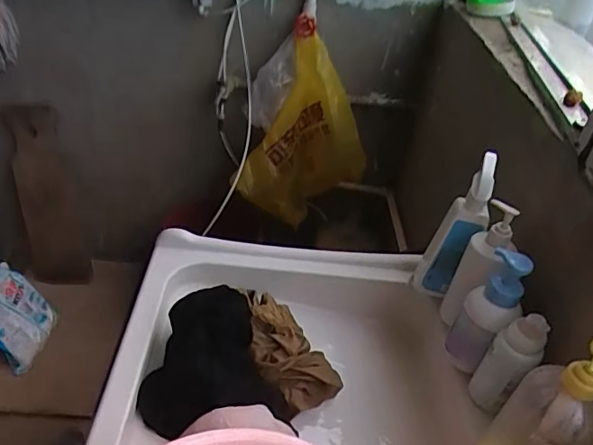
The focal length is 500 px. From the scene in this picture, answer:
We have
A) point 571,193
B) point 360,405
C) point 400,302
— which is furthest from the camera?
point 360,405

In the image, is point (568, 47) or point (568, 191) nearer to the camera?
point (568, 191)

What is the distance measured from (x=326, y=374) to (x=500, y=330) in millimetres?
263

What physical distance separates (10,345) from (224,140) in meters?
0.923

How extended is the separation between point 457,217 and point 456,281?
105 mm

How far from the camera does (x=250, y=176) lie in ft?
5.245

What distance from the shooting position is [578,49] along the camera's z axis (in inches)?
43.63

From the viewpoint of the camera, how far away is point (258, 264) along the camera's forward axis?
919 millimetres

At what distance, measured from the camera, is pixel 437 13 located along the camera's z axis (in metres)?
1.381

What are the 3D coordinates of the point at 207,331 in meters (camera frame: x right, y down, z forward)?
(-0.127, 0.155, 0.716)

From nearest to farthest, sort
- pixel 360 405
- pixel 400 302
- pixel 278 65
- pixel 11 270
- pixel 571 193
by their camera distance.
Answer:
1. pixel 571 193
2. pixel 400 302
3. pixel 360 405
4. pixel 278 65
5. pixel 11 270

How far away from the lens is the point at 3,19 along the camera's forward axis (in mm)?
1501

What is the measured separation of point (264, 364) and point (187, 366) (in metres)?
0.126

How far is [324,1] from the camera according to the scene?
1.351m

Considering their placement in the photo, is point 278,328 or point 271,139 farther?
point 271,139

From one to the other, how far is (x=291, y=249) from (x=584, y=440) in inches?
21.89

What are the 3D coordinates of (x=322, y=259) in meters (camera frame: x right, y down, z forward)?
(0.048, 0.070, 0.936)

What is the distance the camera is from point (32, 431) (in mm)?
1469

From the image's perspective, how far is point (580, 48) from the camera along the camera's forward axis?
1102mm

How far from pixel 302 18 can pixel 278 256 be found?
2.528ft

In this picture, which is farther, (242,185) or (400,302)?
(242,185)

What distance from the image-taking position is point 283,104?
1499 mm

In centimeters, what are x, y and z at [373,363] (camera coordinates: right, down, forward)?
(15.7, 28.7, 102.0)
